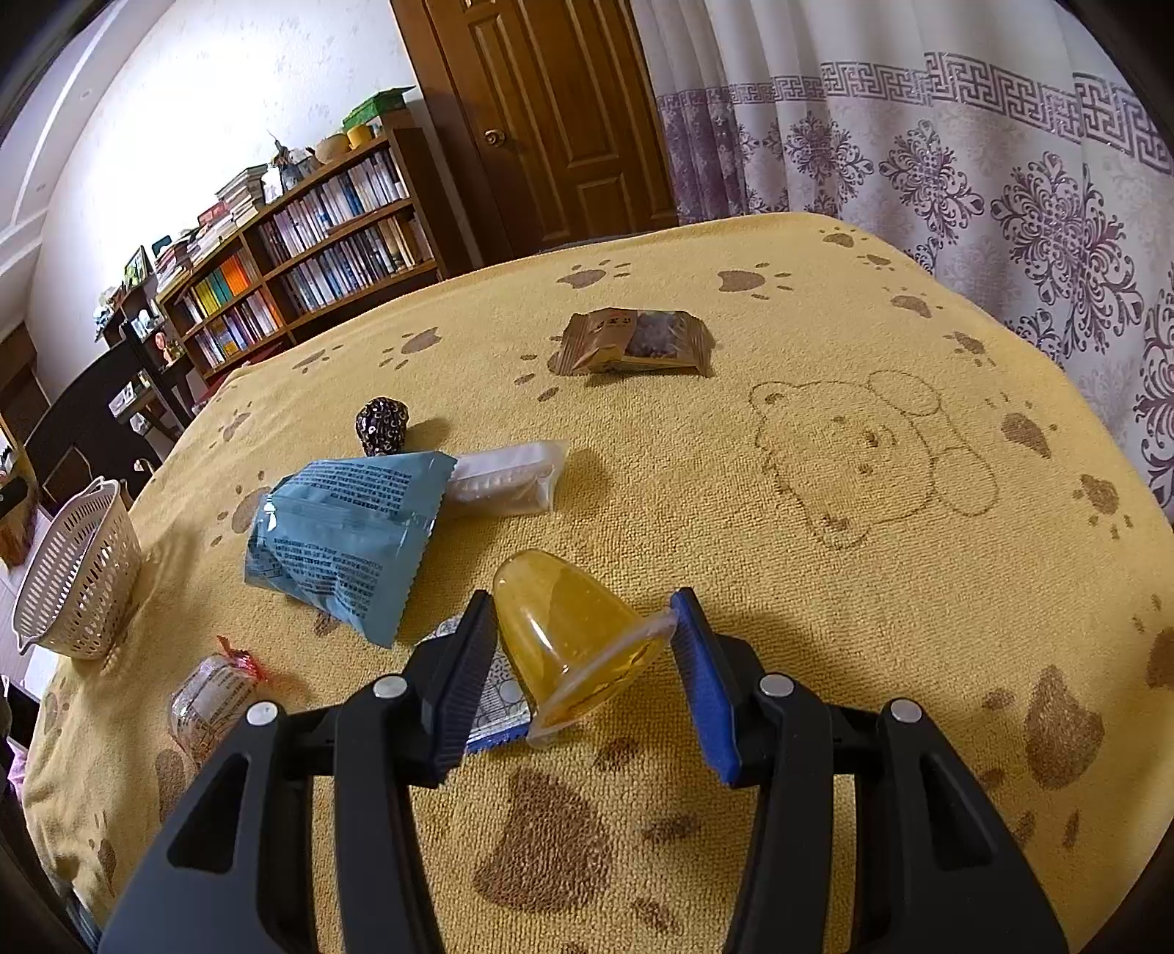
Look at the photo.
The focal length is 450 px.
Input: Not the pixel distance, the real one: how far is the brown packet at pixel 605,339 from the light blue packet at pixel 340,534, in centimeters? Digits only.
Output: 16.2
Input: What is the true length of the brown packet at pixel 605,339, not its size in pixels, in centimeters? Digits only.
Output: 8.5
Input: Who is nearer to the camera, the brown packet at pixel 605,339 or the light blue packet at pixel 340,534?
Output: light blue packet
